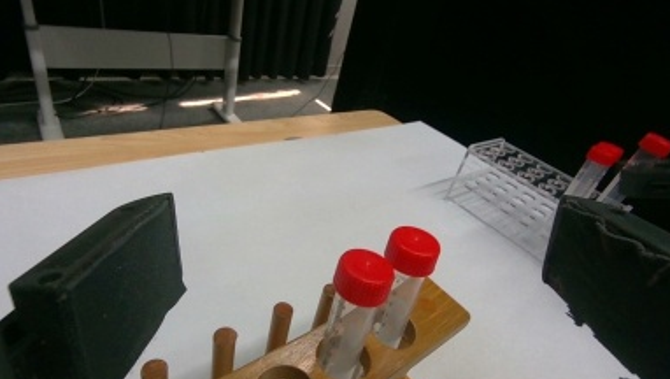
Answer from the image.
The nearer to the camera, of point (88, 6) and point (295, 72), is point (88, 6).
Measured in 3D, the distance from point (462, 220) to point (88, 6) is 190 centimetres.
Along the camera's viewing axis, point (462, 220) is 43 centimetres out.
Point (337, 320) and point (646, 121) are 98 centimetres apart.
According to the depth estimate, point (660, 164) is 33 centimetres from the camera.
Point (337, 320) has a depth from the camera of 14 centimetres.
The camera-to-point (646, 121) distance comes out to 83 centimetres.
